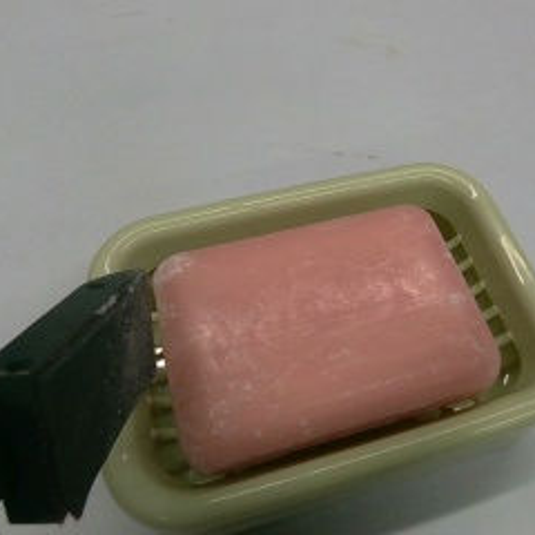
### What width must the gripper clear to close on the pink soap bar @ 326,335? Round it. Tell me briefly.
The pink soap bar @ 326,335 measures 5 cm across.

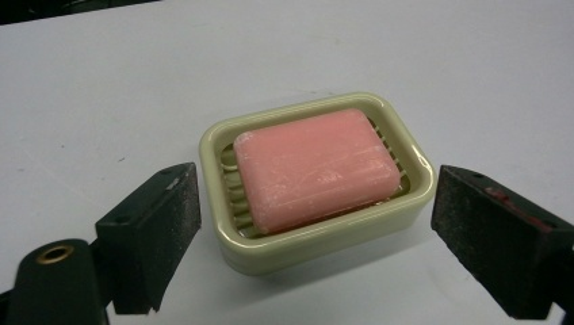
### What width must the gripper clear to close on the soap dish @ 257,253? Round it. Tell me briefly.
The soap dish @ 257,253 measures 12 cm across.

